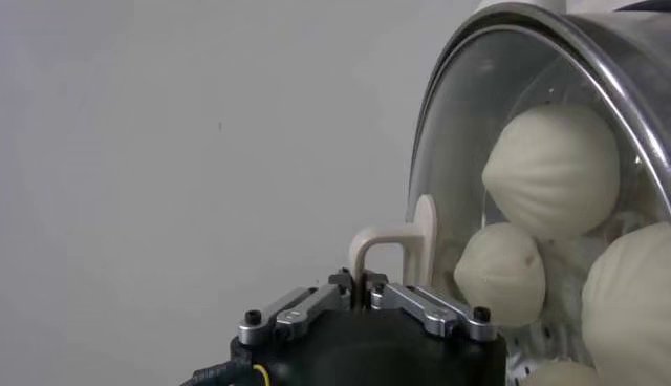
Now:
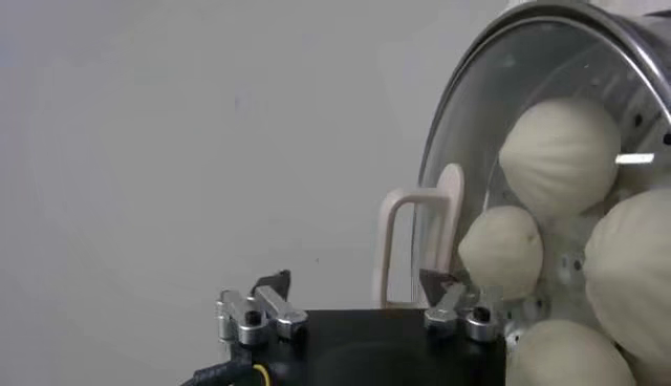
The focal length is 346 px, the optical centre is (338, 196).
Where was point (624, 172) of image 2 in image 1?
[626, 189]
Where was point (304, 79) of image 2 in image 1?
[289, 94]
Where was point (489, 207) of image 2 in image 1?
[487, 223]
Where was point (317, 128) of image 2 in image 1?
[307, 144]
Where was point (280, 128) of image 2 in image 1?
[270, 148]
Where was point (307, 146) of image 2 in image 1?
[299, 163]
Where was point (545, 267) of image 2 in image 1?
[549, 293]
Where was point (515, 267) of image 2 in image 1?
[515, 295]
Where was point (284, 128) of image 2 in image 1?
[274, 148]
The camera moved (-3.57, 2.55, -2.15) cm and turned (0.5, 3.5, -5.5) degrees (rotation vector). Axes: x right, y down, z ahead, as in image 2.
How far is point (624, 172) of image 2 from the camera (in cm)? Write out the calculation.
In image 1: (626, 189)
Lens distortion: small
Corrected for the turn = (626, 189) rotated by (-0.5, -3.5, 5.5) degrees = (591, 218)
Parallax in y = 218 − 172 = 46 px
Pixels from centre = 218 − 196 = 22 px
Depth = (focal length × move down − pixels from centre × move ahead) / parallax = (346 × 2.55 − 22 × (-2.15)) / 46 = (882.3 − (-47.3)) / 46 = 929.6 / 46 = 20.2 cm
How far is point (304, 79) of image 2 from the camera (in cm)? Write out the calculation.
In image 1: (289, 94)
Lens distortion: small
Corrected for the turn = (289, 94) rotated by (-0.5, -3.5, 5.5) degrees = (277, 91)
Parallax in x = 277 − 304 = -27 px
Pixels from centre = 277 − 338 = -61 px
Depth = (focal length × move right − pixels from centre × move ahead) / parallax = (346 × (-3.57) − (-61) × (-2.15)) / (-27) = (-1235.22 − 131.15) / (-27) = -1366.37 / (-27) = 50.6 cm
